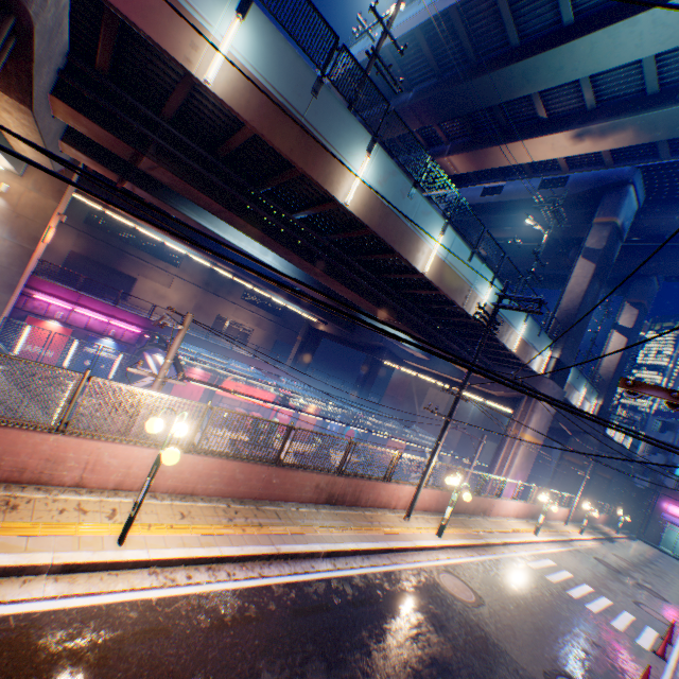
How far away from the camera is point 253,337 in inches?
2178

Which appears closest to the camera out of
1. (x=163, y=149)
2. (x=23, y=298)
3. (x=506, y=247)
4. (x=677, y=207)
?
(x=163, y=149)

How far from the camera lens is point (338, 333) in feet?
136

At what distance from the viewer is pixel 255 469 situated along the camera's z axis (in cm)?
906

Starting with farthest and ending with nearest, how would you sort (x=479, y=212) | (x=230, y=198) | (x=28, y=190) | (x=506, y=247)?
(x=506, y=247)
(x=479, y=212)
(x=28, y=190)
(x=230, y=198)

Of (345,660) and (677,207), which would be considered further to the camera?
(677,207)

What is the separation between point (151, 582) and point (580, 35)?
25.8 meters

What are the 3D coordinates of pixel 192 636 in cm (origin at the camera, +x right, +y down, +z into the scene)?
(-220, 444, 509)

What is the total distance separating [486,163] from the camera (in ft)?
86.8

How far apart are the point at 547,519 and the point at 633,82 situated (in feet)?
92.0

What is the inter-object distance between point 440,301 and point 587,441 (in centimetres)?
2607

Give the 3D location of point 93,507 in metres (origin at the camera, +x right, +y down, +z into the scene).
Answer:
(-4.65, 3.18, 6.43)

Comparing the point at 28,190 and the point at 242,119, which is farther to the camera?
the point at 28,190

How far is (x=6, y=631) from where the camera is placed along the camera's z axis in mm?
4129

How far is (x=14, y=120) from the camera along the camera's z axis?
1023 cm

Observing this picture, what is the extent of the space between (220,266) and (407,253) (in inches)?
1005

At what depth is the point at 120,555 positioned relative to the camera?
222 inches

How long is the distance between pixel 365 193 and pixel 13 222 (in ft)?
65.7

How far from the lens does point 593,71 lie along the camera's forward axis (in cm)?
1722

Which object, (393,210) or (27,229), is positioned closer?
(393,210)

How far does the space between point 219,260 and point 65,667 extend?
91.7ft

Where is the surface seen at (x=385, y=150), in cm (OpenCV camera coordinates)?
(441, -1808, 3241)

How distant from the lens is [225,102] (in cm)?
883
